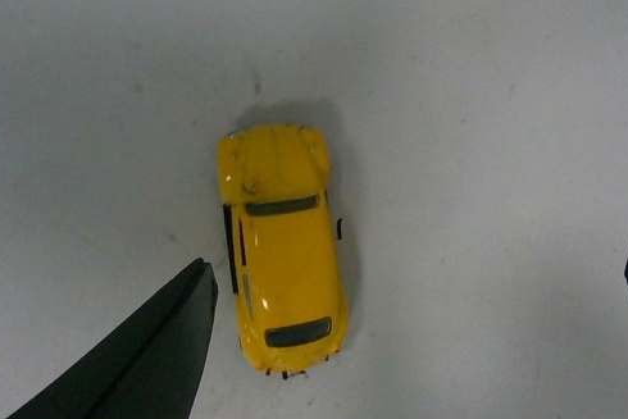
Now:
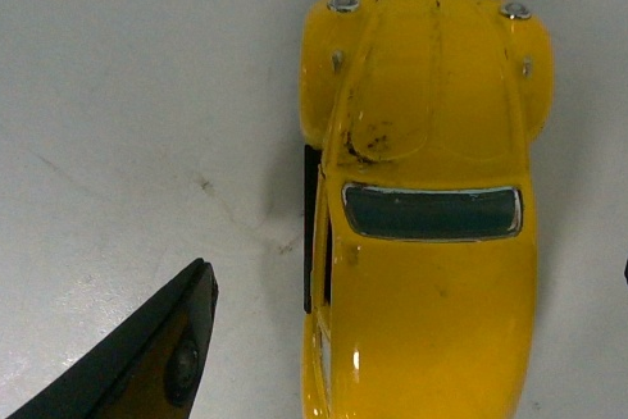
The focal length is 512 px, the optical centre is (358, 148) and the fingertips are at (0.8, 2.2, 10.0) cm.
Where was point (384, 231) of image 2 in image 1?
[264, 214]
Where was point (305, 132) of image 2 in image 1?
[222, 195]
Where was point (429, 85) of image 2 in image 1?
[274, 158]
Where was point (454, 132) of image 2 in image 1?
[283, 174]
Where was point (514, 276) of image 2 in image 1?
[320, 223]
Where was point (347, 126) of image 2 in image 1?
[242, 180]
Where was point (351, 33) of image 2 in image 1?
[238, 144]
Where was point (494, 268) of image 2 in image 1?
[311, 221]
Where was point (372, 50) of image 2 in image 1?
[248, 149]
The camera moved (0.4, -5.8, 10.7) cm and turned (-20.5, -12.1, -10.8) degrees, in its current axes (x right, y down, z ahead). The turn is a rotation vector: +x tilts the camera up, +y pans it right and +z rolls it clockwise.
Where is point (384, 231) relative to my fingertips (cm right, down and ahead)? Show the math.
Same point in image 1: (264, 214)
Lens distortion: small
Without the rotation = (264, 214) rotated by (20.5, 12.1, 10.8) degrees = (380, 20)
Parallax in y = 20 - 231 = -211 px
Pixels from centre = 20 - 148 = -128 px
Depth = (focal length * move down - pixels from centre * move ahead) / parallax = (512 * (-5.8) - (-128) * 10.7) / (-211) = (-2969.6 - (-1369.6)) / (-211) = -1600 / (-211) = 7.6 cm
Right of the camera = (x - centre x) * depth / focal length = (384 - 358) * 7.6 / 512 = 0.4 cm
Down from the camera = (y - centre y) * depth / focal length = (231 - 148) * 7.6 / 512 = 1.2 cm
From the fingertips = (right, down, depth) - fingertips = (0.4, 1.2, 7.6) - (0.8, 2.2, 10.0) = (-0.4, -1.0, -2.4) cm
If I closed now, would that point be between the fingertips? no
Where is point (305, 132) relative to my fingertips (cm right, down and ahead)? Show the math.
Same point in image 1: (222, 195)
Lens distortion: small
Without the rotation = (222, 195) rotated by (20.5, 12.1, 10.8) degrees = (342, -6)
Parallax in y = -6 - 132 = -138 px
Pixels from centre = -6 - 148 = -154 px
Depth = (focal length * move down - pixels from centre * move ahead) / parallax = (512 * (-5.8) - (-154) * 10.7) / (-138) = (-2969.6 - (-1647.8)) / (-138) = -1321.8 / (-138) = 9.6 cm
Right of the camera = (x - centre x) * depth / focal length = (305 - 358) * 9.6 / 512 = -1.0 cm
Down from the camera = (y - centre y) * depth / focal length = (132 - 148) * 9.6 / 512 = -0.3 cm
From the fingertips = (right, down, depth) - fingertips = (-1.0, -0.3, 9.6) - (0.8, 2.2, 10.0) = (-1.8, -2.5, -0.4) cm
If I closed now, would that point be between the fingertips? no
